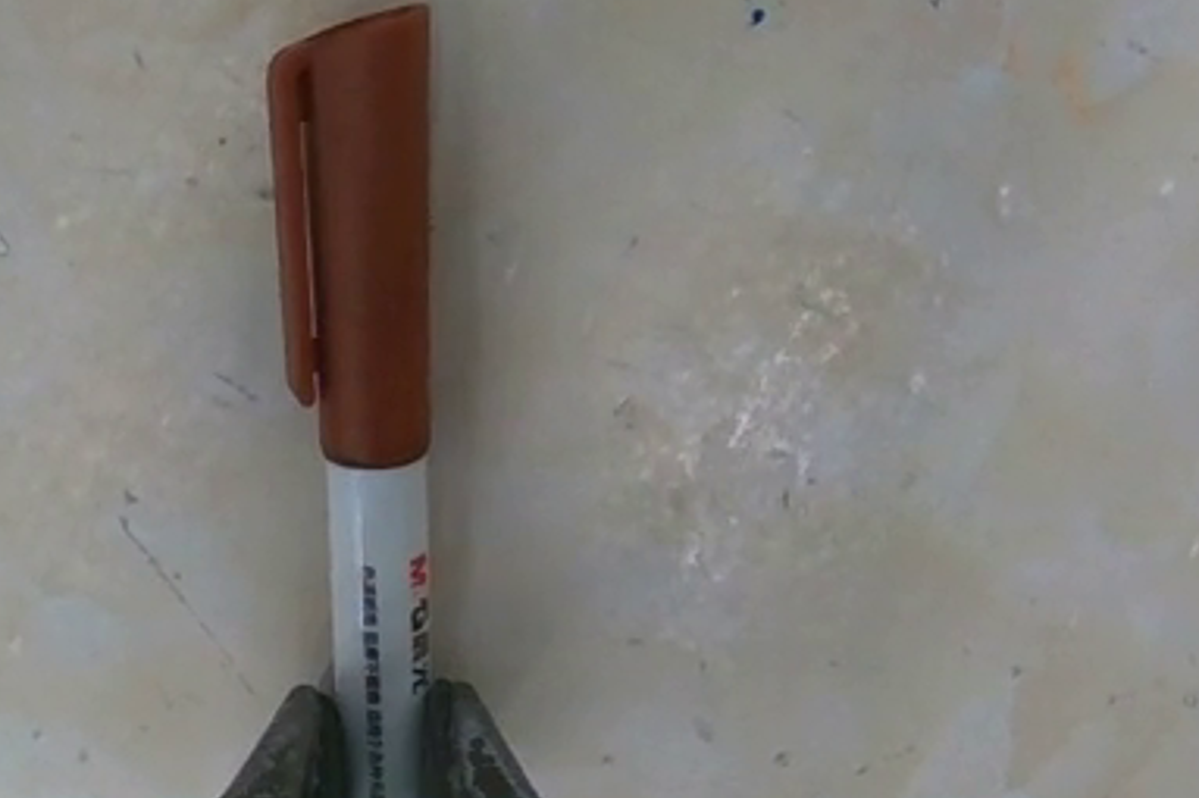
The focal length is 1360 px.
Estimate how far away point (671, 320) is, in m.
0.136
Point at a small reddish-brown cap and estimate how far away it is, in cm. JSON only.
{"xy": [345, 79], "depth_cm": 11.9}
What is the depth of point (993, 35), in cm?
12.6
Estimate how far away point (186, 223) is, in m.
0.133
